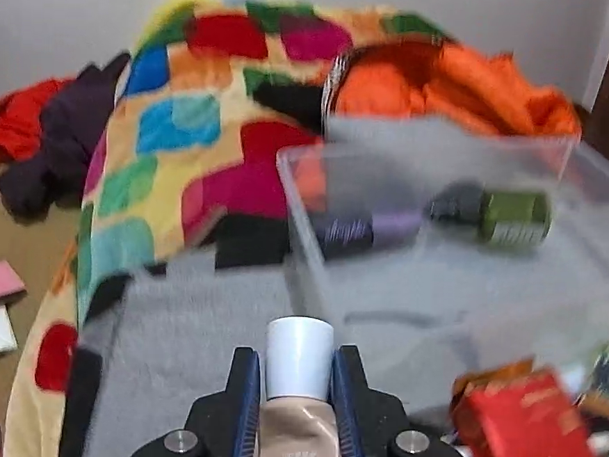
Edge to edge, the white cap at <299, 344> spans 1.9cm.
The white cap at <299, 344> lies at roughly 11.8cm from the camera.
